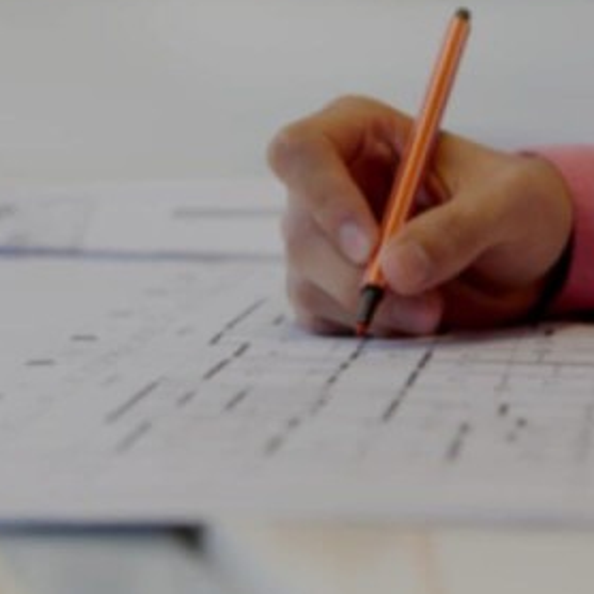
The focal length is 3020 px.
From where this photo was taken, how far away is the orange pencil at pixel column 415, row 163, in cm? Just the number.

128.1

